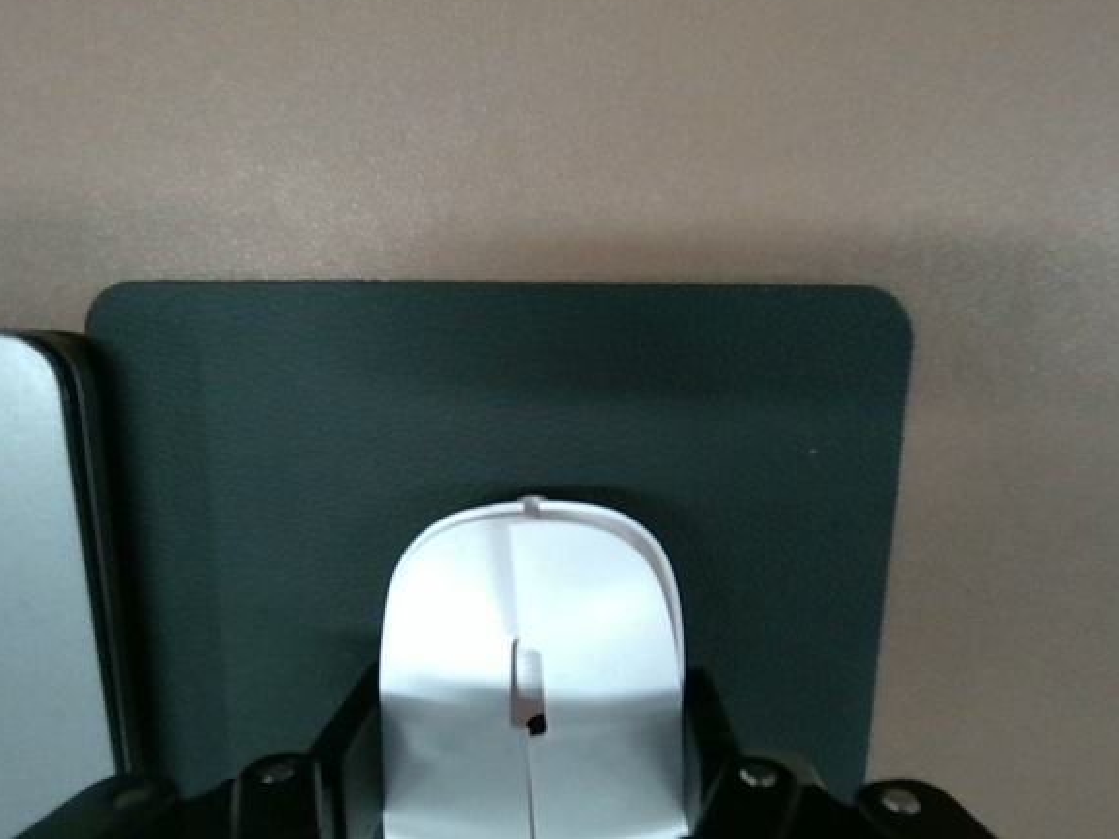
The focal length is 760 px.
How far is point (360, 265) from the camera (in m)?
0.143
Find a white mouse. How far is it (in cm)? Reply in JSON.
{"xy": [533, 665], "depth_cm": 14.3}
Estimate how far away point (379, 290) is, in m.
0.144
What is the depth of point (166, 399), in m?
0.148
